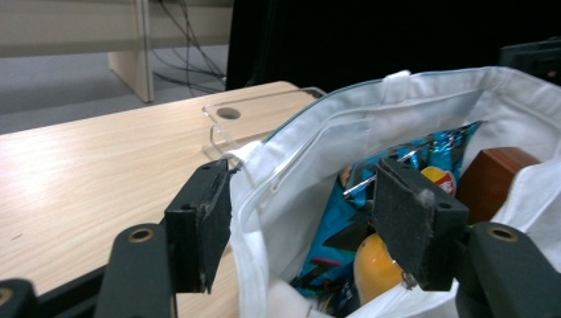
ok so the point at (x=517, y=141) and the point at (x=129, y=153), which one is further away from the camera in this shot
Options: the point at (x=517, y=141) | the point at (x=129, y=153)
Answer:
the point at (x=129, y=153)
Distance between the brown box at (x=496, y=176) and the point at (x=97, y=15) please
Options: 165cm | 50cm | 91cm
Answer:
165cm
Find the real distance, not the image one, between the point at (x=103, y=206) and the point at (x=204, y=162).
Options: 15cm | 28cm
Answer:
15cm
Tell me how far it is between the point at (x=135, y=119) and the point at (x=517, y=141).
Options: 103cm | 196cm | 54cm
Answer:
54cm
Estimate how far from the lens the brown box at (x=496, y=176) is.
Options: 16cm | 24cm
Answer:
24cm
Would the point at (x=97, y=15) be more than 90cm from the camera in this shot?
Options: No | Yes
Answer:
Yes
